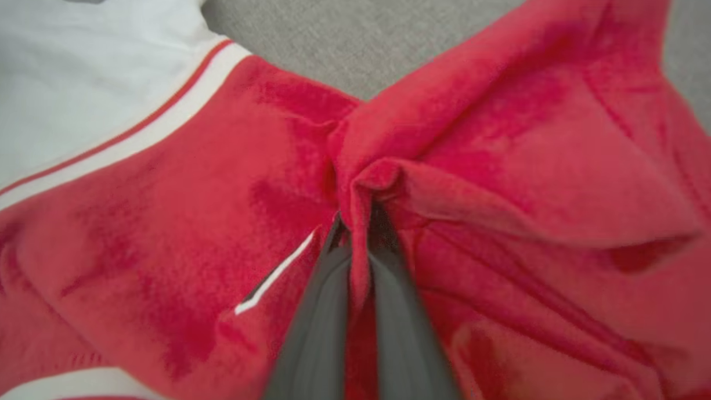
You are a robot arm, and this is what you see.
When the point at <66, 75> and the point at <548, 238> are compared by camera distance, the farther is the point at <66, 75>.
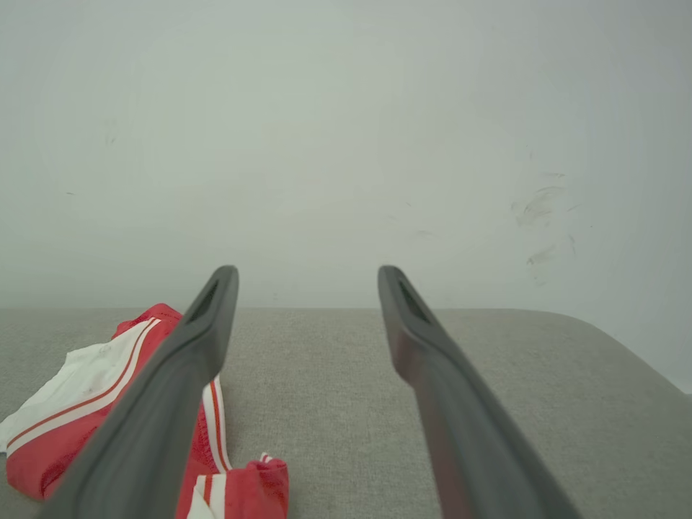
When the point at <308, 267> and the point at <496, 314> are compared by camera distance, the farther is the point at <308, 267>.
